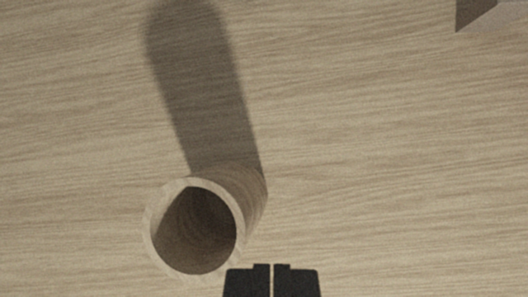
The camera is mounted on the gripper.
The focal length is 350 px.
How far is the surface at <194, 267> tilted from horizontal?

90°

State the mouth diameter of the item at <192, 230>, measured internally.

0.04 meters

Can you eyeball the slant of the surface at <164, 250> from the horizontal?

90°

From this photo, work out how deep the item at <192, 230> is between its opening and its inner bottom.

0.08 meters

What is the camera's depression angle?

81°

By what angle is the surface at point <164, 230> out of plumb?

0°

